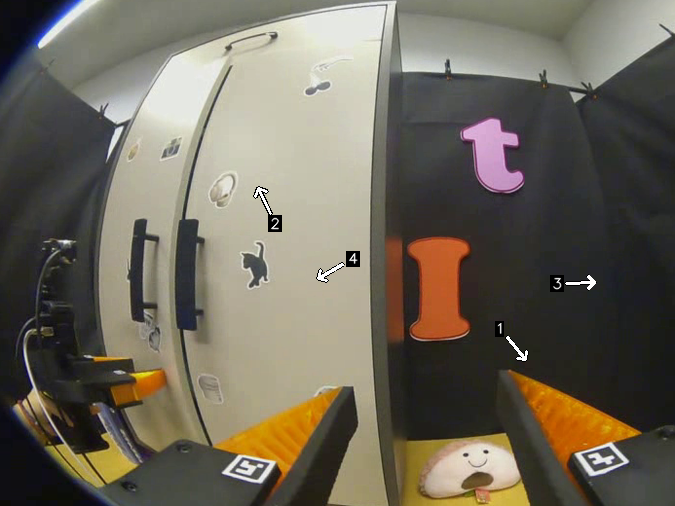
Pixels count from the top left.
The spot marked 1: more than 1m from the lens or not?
no

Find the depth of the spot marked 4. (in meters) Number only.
0.323

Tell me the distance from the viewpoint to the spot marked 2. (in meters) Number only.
0.356

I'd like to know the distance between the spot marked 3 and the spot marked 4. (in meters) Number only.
0.846

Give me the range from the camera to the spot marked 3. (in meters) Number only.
0.680

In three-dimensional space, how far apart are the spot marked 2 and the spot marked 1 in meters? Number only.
0.841

